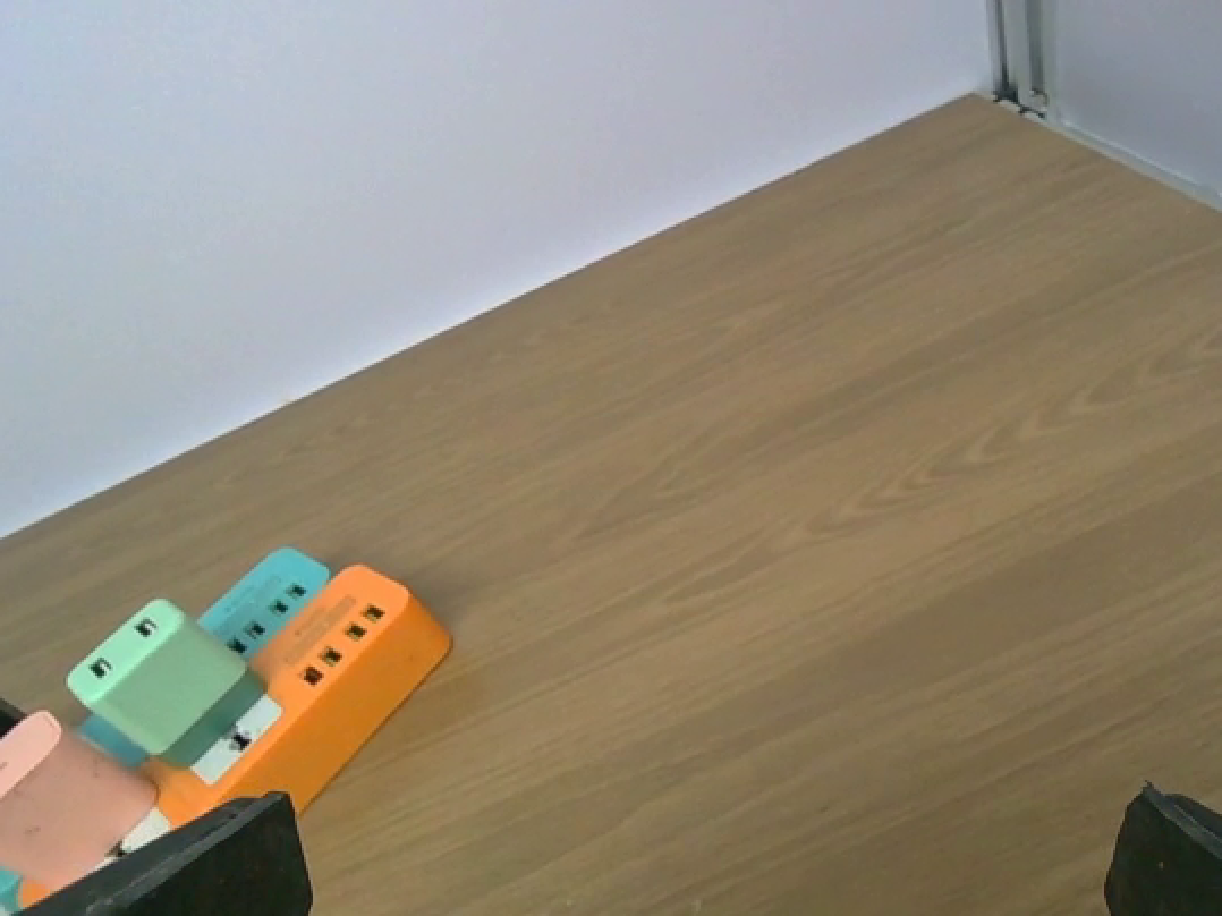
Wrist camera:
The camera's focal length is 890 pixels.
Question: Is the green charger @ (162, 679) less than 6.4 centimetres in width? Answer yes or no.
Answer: yes

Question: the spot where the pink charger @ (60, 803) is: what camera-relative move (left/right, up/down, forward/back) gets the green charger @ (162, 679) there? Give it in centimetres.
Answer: left: 2.4 centimetres, down: 3.8 centimetres, back: 1.4 centimetres

